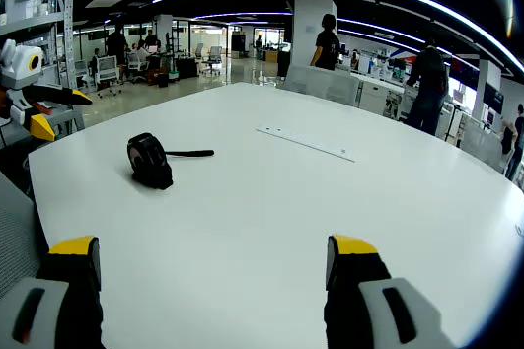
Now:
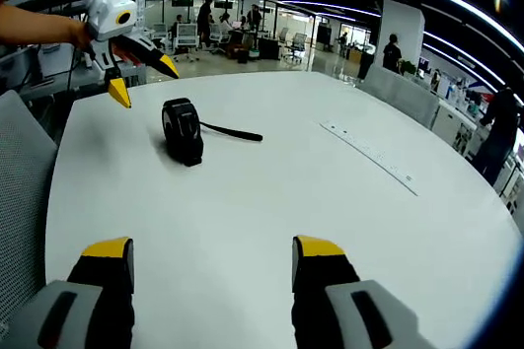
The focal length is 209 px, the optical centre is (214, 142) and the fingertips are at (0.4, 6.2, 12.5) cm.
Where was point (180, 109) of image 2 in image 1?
[146, 143]
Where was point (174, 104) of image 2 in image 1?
[139, 139]
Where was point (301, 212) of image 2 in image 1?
[270, 208]
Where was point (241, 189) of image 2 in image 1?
[213, 196]
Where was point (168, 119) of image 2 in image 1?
[137, 154]
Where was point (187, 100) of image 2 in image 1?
[148, 134]
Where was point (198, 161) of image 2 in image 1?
[170, 183]
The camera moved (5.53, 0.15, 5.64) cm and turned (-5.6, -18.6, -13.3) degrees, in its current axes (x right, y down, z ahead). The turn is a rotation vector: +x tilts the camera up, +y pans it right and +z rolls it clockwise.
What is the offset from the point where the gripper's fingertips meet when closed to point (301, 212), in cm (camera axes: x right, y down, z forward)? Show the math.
Match in image 1: (270, 208)
Lens distortion: too large to triangulate
Depth by eye ≈ 24.8 cm
Right of the camera ≈ 11.5 cm
Down from the camera ≈ 9.3 cm
From the fingertips = (right, down, depth) − fingertips = (11.5, 9.3, 24.8) − (0.4, 6.2, 12.5) = (11.1, 3.1, 12.3) cm
Is that point where the fingertips would close? no
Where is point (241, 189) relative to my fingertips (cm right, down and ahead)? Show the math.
Match in image 1: (213, 196)
Lens distortion: small
With the camera's turn undone = (213, 196) rotated by (5.6, 18.6, 13.3) degrees = (271, 183)
Disparity in x = 271 − 241 = 30 px
Pixels from centre = 271 − 214 = 57 px
Depth = (focal length × move right − pixels from centre × move ahead) / disparity = (209 × 5.53 − 57 × 5.64) / 30 = (1155.77 − 321.48) / 30 = 834.29 / 30 = 27.8 cm
Right of the camera ≈ 3.7 cm
Down from the camera ≈ 6.6 cm
From the fingertips = (right, down, depth) − fingertips = (3.7, 6.6, 27.8) − (0.4, 6.2, 12.5) = (3.3, 0.4, 15.3) cm
Is that point where the fingertips would close? no
